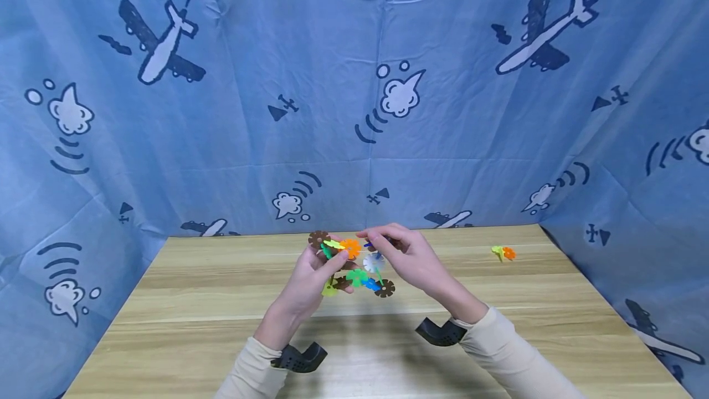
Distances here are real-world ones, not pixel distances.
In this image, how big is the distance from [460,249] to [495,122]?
0.336 m

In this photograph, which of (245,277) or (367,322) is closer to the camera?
(367,322)

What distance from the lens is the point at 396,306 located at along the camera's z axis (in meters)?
0.540

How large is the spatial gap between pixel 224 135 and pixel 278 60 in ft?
0.643

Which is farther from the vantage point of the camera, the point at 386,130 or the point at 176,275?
the point at 176,275

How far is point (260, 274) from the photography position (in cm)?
61.2

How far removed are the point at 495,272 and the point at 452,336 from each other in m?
0.316

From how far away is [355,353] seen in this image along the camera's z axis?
18.50 inches

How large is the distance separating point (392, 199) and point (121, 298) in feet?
2.110

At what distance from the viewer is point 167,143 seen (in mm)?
538

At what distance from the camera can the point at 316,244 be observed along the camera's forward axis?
38.6 centimetres

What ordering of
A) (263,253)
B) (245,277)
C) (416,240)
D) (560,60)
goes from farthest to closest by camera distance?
(263,253), (245,277), (560,60), (416,240)

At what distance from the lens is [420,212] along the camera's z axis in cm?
67.7

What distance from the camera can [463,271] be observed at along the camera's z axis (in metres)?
0.596

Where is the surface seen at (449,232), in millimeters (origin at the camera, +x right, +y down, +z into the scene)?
(285, 99, 713)

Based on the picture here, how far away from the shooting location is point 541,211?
27.34 inches

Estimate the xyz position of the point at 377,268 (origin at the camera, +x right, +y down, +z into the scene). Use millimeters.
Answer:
(50, 114, 394)

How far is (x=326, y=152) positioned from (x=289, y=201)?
0.568 feet

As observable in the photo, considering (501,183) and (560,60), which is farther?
(501,183)

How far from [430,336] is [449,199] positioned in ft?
1.277

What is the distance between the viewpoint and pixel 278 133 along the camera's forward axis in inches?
20.95

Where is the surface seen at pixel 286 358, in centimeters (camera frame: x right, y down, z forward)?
(-7.5, 23.2, 34.9)

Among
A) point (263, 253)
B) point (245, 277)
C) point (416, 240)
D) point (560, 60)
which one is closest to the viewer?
point (416, 240)
